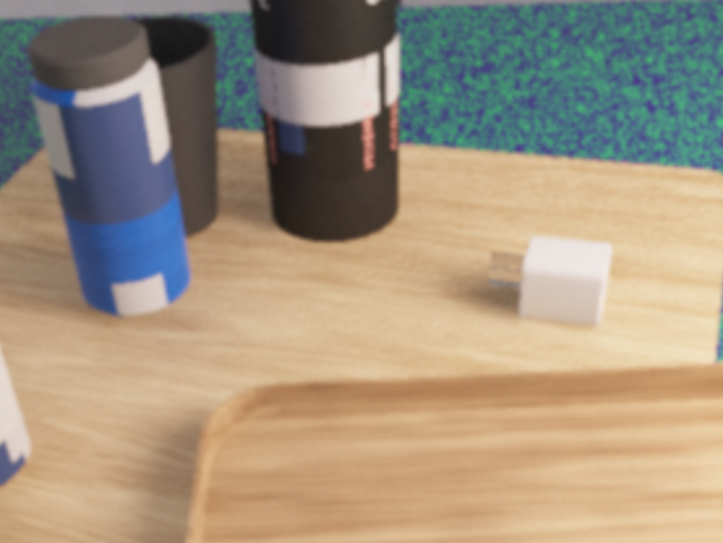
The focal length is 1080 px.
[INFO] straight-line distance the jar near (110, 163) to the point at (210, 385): 11.5 centimeters.
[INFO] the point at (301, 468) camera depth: 46.3 centimeters.
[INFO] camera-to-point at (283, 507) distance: 44.4 centimeters.
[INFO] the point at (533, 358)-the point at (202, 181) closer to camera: The point at (533, 358).
